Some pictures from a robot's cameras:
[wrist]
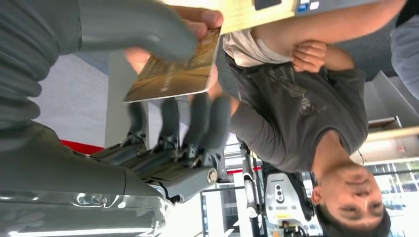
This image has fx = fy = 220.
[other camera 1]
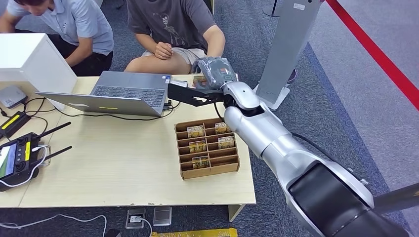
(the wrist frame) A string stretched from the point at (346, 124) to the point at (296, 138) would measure 144 millimeters.
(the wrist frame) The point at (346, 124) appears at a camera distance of 611 millimeters.
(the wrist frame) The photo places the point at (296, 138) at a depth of 609 millimeters.
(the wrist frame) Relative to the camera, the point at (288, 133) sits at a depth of 611 millimeters.
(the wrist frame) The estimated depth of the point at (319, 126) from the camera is 601 millimeters.
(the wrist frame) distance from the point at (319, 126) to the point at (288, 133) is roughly 84 millimeters
